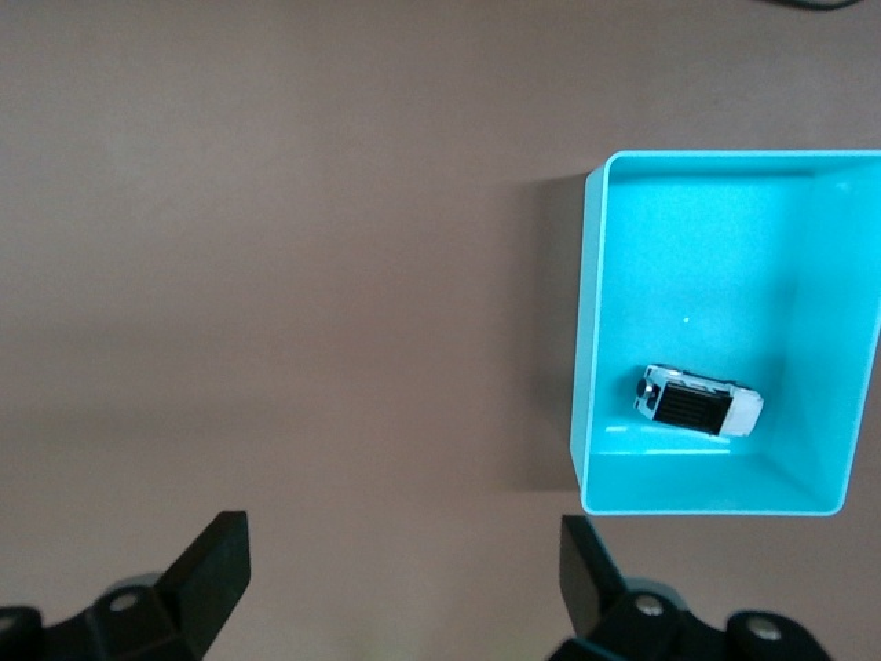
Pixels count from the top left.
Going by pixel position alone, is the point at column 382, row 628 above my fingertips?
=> no
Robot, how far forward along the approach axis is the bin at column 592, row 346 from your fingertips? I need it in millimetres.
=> 295
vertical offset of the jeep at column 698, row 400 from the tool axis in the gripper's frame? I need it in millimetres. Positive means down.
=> 46
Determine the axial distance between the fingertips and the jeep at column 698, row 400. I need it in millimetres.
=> 346
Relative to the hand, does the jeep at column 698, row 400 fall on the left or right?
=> right
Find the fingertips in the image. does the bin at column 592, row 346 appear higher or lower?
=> higher
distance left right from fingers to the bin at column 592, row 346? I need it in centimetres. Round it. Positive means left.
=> -14
